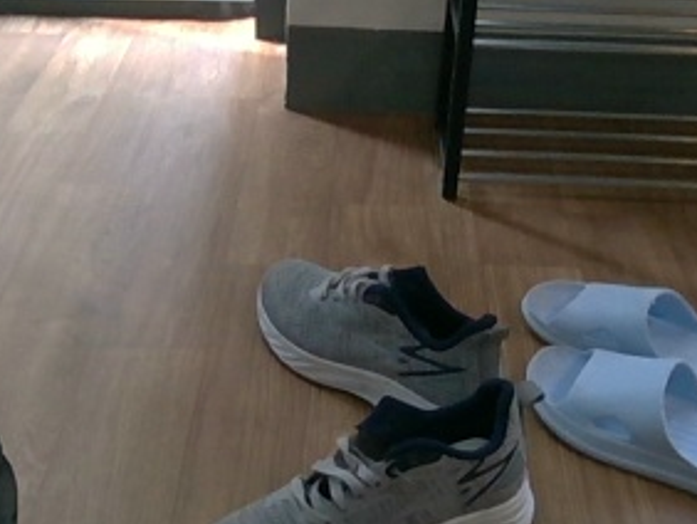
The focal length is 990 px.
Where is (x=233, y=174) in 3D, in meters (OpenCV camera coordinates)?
(-0.139, -0.105, 1.183)

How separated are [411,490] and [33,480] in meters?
0.31

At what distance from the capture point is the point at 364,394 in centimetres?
79.5

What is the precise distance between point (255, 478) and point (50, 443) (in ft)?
0.56

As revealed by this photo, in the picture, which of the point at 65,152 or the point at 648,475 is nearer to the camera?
the point at 648,475

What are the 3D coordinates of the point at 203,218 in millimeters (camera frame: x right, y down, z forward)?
(-161, -48, 1092)

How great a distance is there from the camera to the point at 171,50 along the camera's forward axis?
4.953 feet

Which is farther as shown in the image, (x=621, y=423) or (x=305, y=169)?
(x=305, y=169)

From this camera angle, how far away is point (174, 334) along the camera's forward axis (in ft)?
3.00

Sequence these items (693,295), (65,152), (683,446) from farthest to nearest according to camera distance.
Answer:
1. (65,152)
2. (693,295)
3. (683,446)

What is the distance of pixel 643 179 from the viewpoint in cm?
118.0

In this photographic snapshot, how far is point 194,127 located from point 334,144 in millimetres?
189

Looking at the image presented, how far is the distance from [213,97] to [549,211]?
50.6 cm

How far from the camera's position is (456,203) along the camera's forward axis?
113.2 centimetres

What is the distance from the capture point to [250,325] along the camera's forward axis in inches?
36.58

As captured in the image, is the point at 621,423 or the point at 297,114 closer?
the point at 621,423

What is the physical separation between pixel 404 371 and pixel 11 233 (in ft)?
1.69

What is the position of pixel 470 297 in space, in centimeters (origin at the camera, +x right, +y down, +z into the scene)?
(11.9, 3.5, 97.2)

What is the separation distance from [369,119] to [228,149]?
0.20 meters

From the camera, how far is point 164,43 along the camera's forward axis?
1539 millimetres

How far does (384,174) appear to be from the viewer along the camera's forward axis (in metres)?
1.19

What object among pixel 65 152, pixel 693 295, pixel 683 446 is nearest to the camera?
pixel 683 446

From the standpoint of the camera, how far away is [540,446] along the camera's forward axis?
30.98 inches
